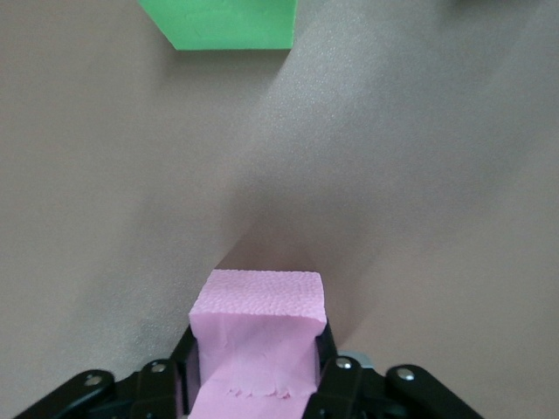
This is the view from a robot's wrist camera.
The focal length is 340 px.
The depth of point 472,231 is 7.5in.
Along the camera's viewing axis, point 397,406 is 3.9in out.
The distance from the camera to the pink foam cube near 255,335 is 5.4in.
The z-distance from the camera to point 306,155 is 7.3in.
Out of point 88,30 and point 178,380, the one further from the camera is point 88,30.
The segment joining point 378,194 and the pink foam cube near 255,335 has a length of 4.0in.
The photo places point 378,194 at a depth of 7.4in.
